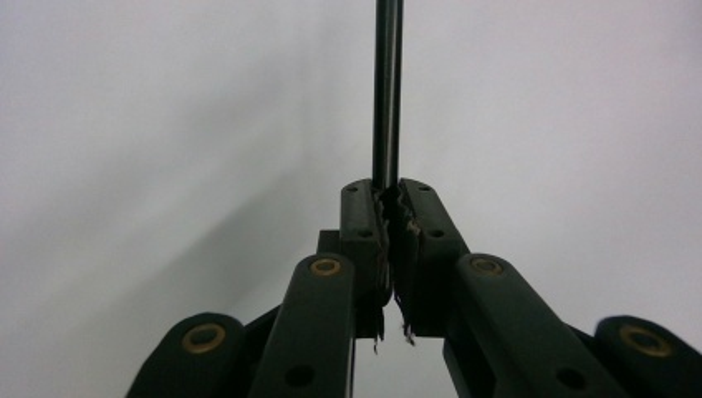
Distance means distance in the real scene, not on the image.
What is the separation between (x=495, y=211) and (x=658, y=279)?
0.103 meters

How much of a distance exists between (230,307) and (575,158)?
0.203m

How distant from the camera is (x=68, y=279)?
160 mm

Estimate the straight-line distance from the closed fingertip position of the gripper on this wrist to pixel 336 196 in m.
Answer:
0.072

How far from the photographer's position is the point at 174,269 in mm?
167

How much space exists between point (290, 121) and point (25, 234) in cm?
13.1

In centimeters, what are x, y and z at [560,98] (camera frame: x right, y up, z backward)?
(12.3, 5.9, -21.1)

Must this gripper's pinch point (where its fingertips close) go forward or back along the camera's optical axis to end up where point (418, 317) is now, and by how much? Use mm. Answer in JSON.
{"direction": "back", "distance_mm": 36}

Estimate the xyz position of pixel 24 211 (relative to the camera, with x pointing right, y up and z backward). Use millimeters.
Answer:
(-149, -5, -162)

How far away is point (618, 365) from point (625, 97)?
22.8 centimetres

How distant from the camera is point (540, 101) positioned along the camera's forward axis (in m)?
0.208

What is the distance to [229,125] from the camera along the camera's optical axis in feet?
0.595

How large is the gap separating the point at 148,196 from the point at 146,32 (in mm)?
86

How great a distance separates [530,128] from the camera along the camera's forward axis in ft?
0.671

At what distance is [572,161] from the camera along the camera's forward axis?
20.5cm

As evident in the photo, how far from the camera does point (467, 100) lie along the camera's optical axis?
0.202 metres

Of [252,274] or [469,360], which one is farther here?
[252,274]

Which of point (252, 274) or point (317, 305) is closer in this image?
point (317, 305)

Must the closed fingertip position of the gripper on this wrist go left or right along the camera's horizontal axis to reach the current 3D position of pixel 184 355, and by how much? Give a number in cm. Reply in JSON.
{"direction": "left", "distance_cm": 3.4}

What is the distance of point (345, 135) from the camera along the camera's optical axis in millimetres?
189

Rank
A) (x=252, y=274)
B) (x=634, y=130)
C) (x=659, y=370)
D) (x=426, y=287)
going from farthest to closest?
1. (x=634, y=130)
2. (x=252, y=274)
3. (x=426, y=287)
4. (x=659, y=370)

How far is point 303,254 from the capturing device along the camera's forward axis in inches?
6.92

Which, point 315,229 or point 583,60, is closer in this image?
point 315,229

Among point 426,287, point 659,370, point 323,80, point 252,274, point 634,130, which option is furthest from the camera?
point 634,130

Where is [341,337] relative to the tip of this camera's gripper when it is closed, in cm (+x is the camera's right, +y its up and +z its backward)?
(-1.1, -1.3, 6.0)

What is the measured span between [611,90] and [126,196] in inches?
10.89

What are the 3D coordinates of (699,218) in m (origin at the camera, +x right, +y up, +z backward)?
(0.205, -0.011, -0.211)
